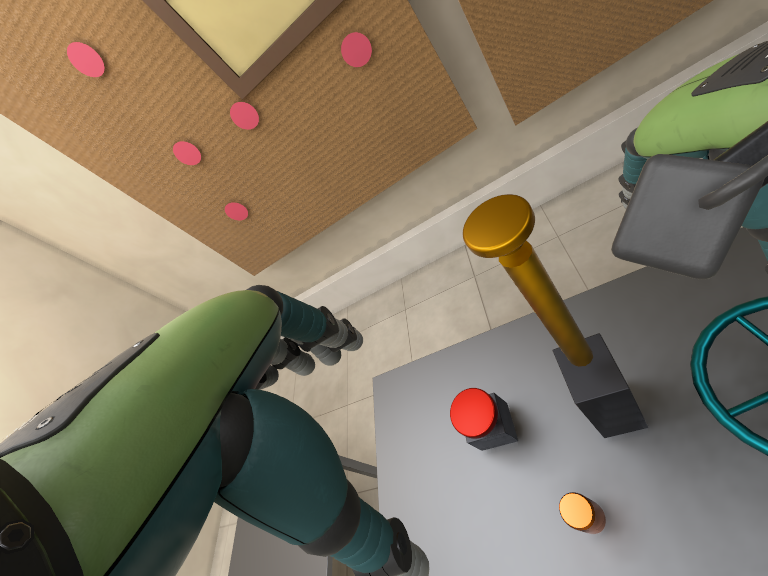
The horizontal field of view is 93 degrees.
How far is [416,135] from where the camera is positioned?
1.733 m

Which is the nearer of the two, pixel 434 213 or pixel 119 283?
pixel 434 213

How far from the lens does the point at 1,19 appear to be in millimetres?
1306

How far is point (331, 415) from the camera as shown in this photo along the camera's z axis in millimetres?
2315

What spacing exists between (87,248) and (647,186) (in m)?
3.008

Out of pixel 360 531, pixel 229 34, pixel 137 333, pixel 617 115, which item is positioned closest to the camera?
pixel 360 531

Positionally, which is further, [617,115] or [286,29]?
[617,115]

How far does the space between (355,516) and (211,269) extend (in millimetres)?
2736

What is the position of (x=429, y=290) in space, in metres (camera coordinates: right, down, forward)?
(0.294, 0.016, 2.359)

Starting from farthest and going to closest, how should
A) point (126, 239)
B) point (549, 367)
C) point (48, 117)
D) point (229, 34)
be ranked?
point (126, 239), point (48, 117), point (229, 34), point (549, 367)

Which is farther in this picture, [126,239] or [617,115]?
[126,239]

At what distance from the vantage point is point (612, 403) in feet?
1.913

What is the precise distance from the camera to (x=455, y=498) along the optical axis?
83.1 cm

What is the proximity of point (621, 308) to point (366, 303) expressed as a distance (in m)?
1.963

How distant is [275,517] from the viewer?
93 millimetres

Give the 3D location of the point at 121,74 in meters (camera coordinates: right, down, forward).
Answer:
(-1.051, -0.855, 1.461)

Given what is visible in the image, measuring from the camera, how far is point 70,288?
2.291 m

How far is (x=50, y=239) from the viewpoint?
2.275 m

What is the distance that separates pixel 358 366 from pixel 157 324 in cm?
152.3

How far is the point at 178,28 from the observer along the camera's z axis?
52.89 inches

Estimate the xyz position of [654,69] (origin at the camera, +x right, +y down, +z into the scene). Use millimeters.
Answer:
(1297, -1047, 1749)

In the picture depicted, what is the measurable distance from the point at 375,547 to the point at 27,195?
9.270 ft

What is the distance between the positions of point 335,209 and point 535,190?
1.145 m
